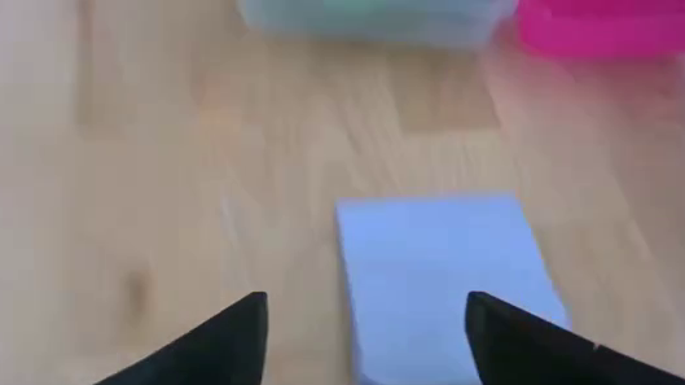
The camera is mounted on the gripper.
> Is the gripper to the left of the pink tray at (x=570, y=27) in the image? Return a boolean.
true
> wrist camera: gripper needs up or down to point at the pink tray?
Direction: up.
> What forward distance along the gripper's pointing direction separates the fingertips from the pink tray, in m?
Close to 0.112 m.
